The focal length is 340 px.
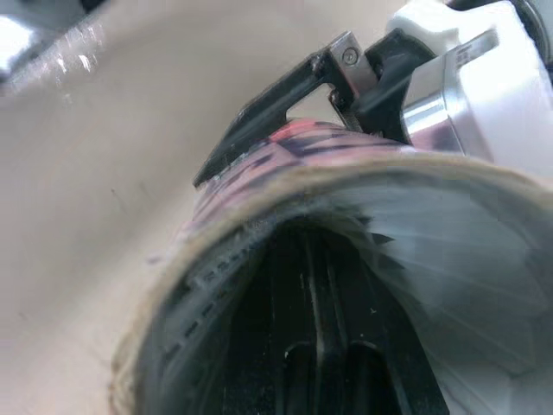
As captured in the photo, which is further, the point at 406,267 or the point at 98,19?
the point at 98,19

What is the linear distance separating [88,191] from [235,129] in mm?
99

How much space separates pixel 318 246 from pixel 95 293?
133 mm

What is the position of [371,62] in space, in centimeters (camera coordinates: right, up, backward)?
(3.1, 4.9, -11.2)

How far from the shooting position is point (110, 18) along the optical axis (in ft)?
0.643

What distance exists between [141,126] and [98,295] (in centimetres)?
9.0

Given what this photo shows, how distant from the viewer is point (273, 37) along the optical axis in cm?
22.0

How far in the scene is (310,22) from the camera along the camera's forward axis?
0.230 meters

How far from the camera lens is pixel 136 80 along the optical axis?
191 mm

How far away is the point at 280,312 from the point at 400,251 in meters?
0.037

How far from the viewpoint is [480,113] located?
0.073 meters

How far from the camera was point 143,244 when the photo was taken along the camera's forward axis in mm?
172

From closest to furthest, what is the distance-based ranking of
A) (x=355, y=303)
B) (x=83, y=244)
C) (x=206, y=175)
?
(x=355, y=303), (x=206, y=175), (x=83, y=244)

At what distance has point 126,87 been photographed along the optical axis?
18.9 cm

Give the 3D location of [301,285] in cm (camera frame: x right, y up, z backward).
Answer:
(0.5, -1.5, -6.4)

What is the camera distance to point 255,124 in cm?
11.6

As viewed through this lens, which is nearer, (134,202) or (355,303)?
(355,303)

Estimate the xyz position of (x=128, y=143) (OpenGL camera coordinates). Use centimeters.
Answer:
(-8.0, 3.5, -18.2)

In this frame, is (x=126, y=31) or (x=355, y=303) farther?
(x=126, y=31)

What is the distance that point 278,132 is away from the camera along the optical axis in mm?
112

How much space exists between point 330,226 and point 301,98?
0.052m

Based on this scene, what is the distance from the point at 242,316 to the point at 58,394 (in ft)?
0.461

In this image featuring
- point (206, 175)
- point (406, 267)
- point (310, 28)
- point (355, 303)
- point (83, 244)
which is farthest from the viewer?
point (310, 28)
